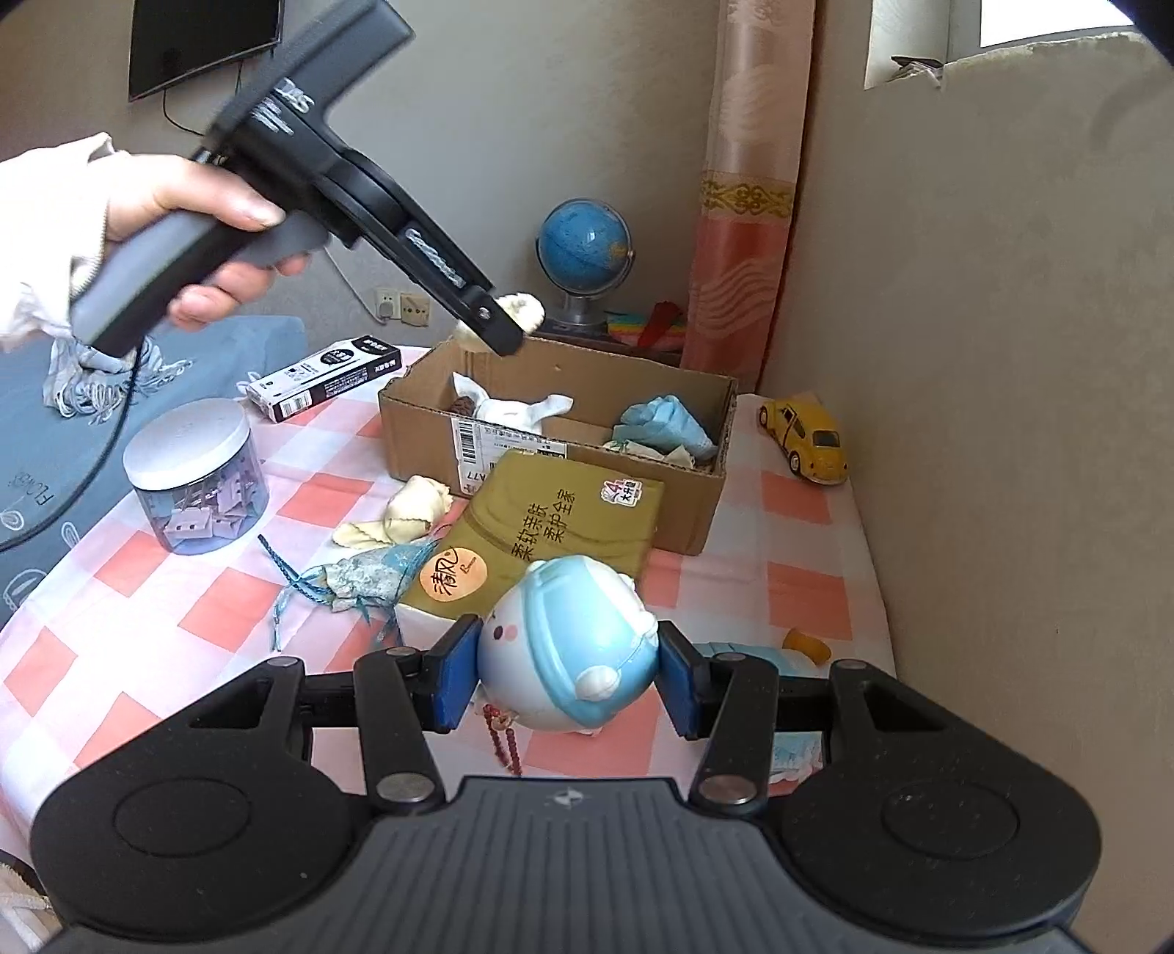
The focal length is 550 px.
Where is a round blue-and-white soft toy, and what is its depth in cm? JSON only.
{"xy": [569, 643], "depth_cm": 11.4}
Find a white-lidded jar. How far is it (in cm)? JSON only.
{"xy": [193, 468], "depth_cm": 28.3}
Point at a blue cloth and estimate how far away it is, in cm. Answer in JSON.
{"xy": [662, 425], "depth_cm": 35.2}
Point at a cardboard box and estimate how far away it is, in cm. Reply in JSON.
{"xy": [430, 442], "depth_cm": 34.8}
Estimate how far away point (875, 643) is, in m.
0.286
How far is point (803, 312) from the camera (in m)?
0.683
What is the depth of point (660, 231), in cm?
116.9
